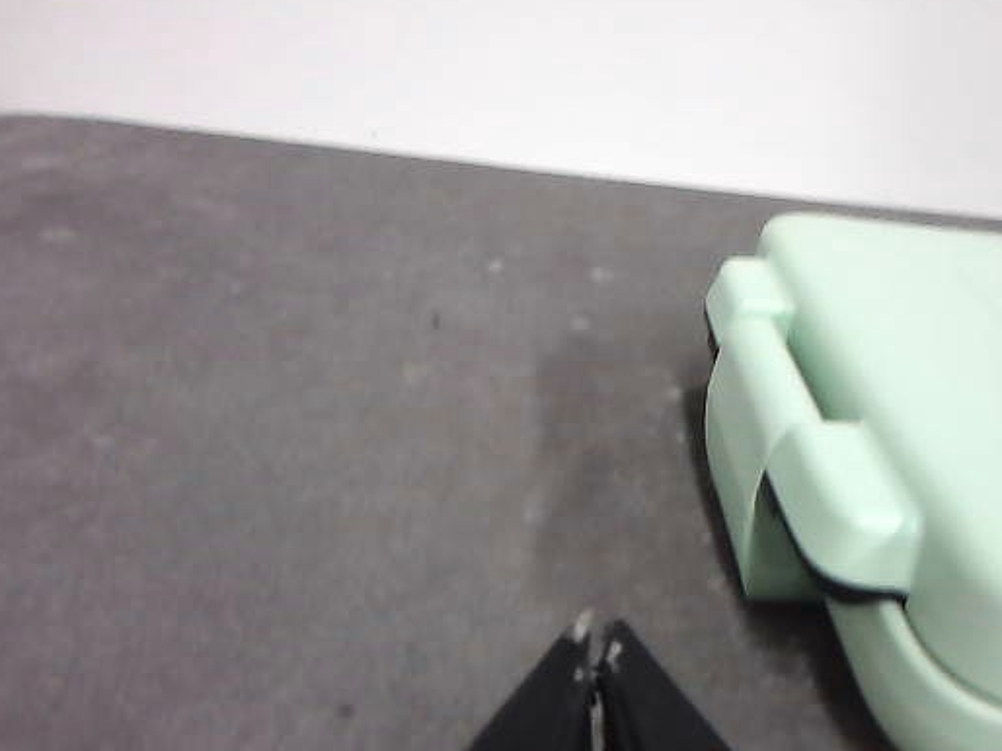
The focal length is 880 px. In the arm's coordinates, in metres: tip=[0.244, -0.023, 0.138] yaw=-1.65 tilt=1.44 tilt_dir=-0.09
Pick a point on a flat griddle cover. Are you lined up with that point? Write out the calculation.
Flat griddle cover: pixel (993, 459)
Going straight down, the gripper lands: below the picture
Error right in the picture ~ 0.107 m
Error up in the picture ~ 0.111 m
Picture right, in the arm's axes = (cos(yaw), sin(yaw)) = (cos(-1.65), sin(-1.65)) = (-0.079, -0.997)
Picture up, in the arm's axes = (-sin(yaw), cos(yaw)) = (0.997, -0.079)
Move = error right * picture right + error up * picture up = 0.107 * (-0.079, -0.997) + 0.111 * (0.997, -0.079) = (0.102, -0.115) m
Goal = tip + move = (0.244, -0.023) + (0.102, -0.115) = (0.346, -0.138) m
Distance to move = sqrt(0.102**2 + (-0.115)**2) = 0.154 m
Lined up (within 0.02 m)? 0.154 >= 0.02, so no
